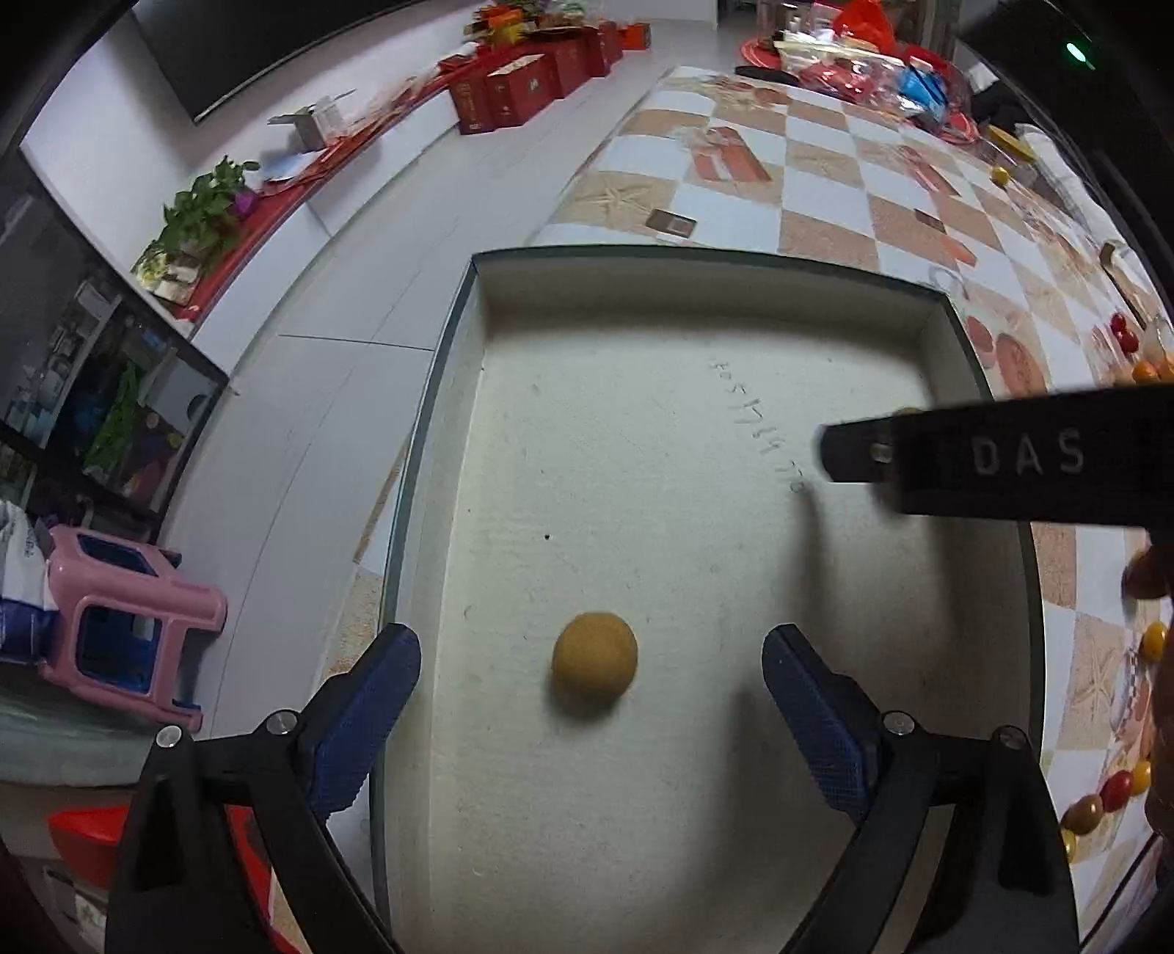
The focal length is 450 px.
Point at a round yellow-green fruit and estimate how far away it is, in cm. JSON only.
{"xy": [593, 664], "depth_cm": 11.4}
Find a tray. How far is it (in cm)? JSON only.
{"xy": [621, 412], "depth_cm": 16.3}
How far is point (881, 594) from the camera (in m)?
0.131
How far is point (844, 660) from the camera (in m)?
0.125
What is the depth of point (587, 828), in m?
0.115
